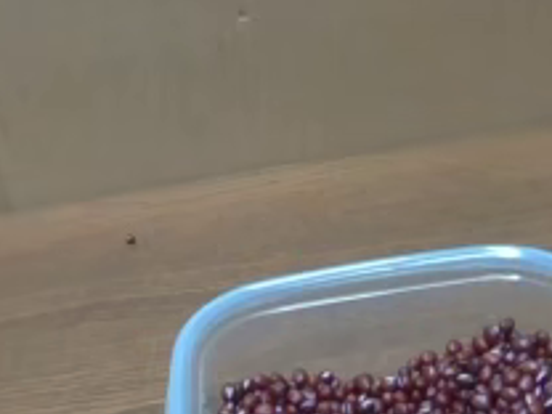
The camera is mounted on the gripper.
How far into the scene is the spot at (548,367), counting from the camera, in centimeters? 32.8 centimeters
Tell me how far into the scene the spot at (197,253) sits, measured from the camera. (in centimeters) 53.6 centimeters
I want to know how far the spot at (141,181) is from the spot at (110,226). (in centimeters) 6.1 centimeters
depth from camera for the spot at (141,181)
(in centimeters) 63.5 centimeters
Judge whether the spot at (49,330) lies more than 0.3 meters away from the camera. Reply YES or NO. YES
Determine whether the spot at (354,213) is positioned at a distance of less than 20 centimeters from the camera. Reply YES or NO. NO
